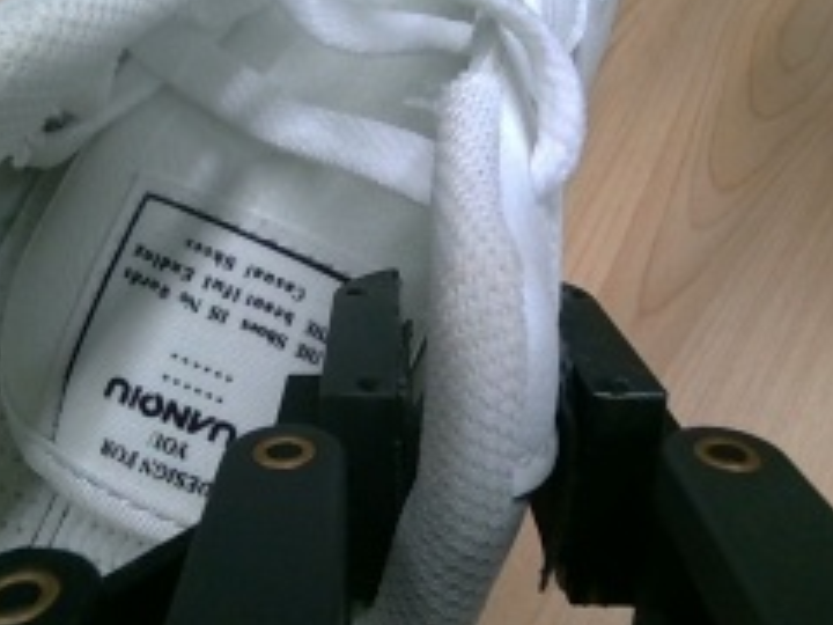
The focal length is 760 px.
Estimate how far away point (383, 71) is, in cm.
11.0
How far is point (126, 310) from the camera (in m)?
0.101
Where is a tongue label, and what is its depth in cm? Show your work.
Pixel: (209, 307)
Edge pixels: (132, 497), (250, 234)
Size in pixels = √((250 − 132)² + (497 − 234)²) = 288 px
Actual size ≈ 3.8 cm
Distance = focal length × actual size / size in pixels = 760 × 3.8 / 288 = 10.0 cm
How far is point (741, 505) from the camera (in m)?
0.067
